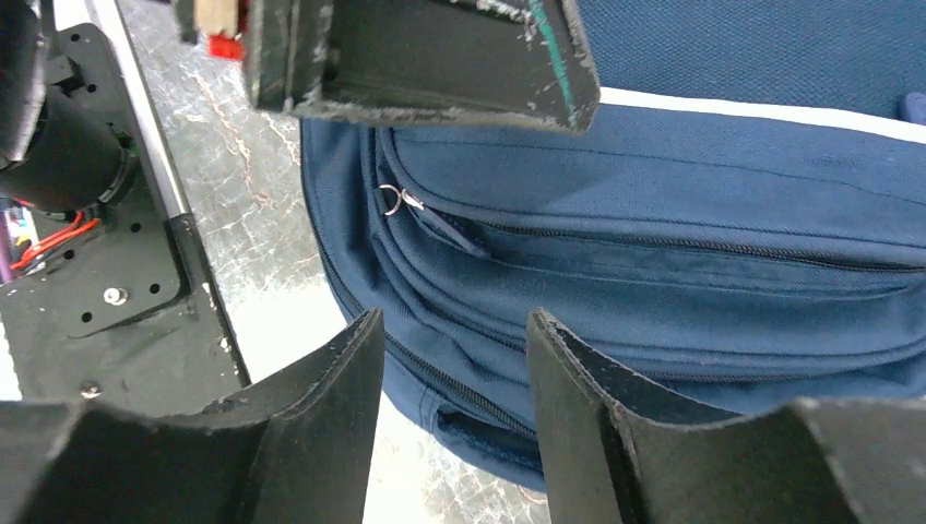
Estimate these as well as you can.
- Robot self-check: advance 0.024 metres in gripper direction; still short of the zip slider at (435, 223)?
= Yes.
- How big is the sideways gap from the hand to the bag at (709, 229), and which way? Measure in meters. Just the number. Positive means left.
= -0.087
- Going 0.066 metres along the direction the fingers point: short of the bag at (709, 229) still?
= No.
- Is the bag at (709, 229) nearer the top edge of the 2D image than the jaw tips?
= Yes.
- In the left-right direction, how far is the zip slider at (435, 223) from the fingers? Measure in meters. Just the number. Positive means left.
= 0.008
